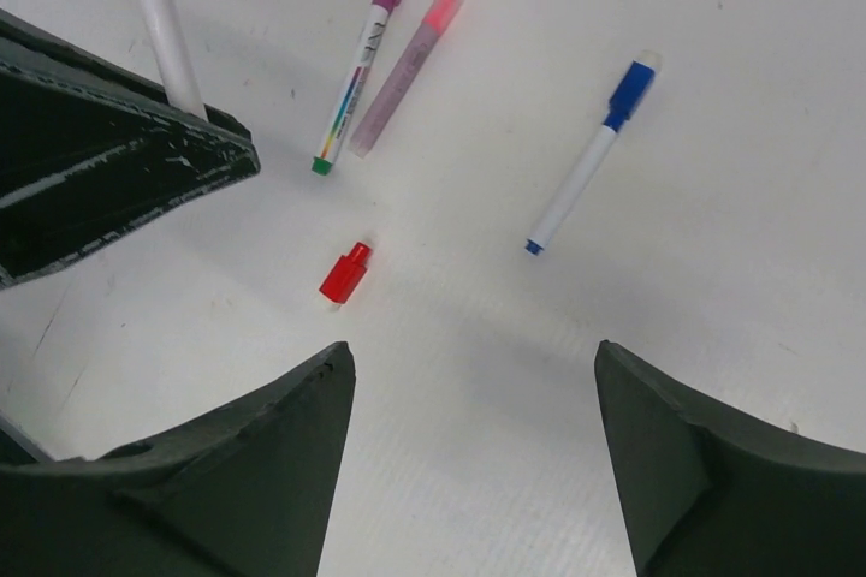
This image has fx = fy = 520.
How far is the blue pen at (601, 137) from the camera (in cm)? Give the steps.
Physical size ≈ 11.6 cm
Edges: (531, 251), (654, 53)
Size in pixels = √((654 − 531)² + (251 − 53)²) = 233 px
Depth = focal length × physical size / size in pixels = 520 × 11.6 / 233 = 25.9 cm
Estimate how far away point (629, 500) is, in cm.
11.8
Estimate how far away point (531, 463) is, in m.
0.253
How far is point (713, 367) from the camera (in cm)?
23.8
